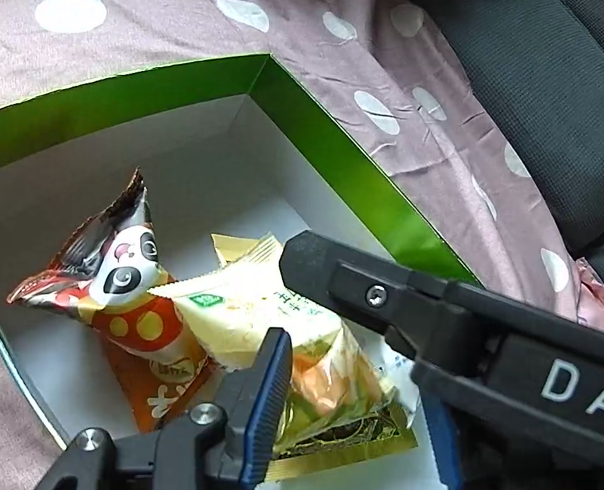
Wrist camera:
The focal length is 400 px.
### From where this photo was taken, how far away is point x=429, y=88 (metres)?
The camera sees point x=429, y=88 at a depth of 0.591 m.

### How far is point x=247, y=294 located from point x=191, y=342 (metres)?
Point x=247, y=294 and point x=191, y=342 are 0.029 m apart.

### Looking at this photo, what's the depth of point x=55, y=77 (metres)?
Looking through the camera, point x=55, y=77 is about 0.222 m away.

